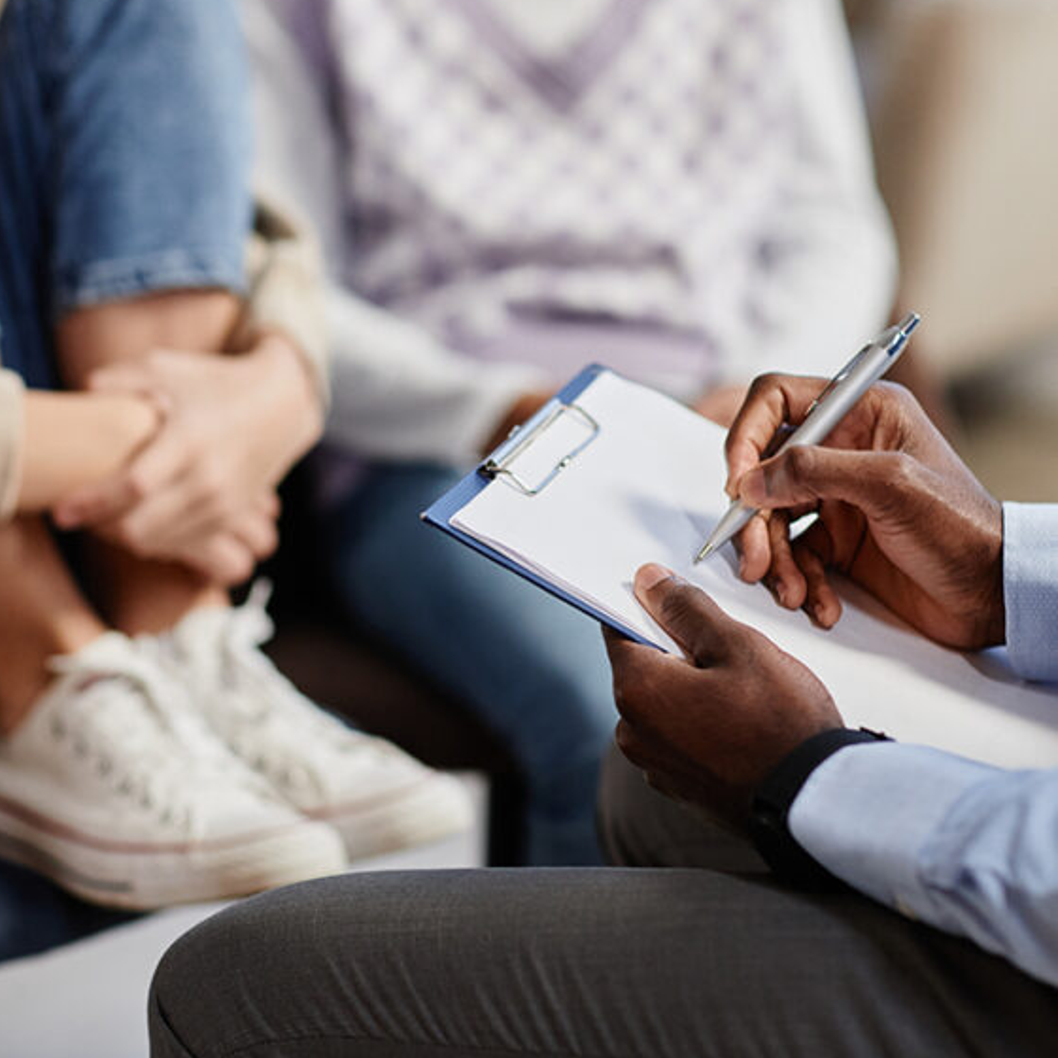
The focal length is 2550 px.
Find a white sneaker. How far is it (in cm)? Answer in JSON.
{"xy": [133, 792], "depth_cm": 129.1}
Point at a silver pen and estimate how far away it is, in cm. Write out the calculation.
Location: (824, 416)
Edge pixels: (696, 562), (915, 312)
Apparent span = √((915 - 696)² + (562 - 312)²) = 332 px
Actual span ≈ 14.9 cm
Distance from the camera = focal length × actual span / apparent span = 2550 × 14.9 / 332 = 114.4 cm
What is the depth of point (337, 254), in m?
1.765
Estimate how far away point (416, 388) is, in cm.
161.2
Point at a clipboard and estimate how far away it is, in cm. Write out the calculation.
Location: (533, 488)
Edge pixels: (533, 582), (567, 382)
Apparent span = √((567 - 533)² + (582 - 382)²) = 203 px
Actual span ≈ 9.0 cm
Distance from the camera = focal length × actual span / apparent span = 2550 × 9.0 / 203 = 113.1 cm
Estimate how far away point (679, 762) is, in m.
1.084
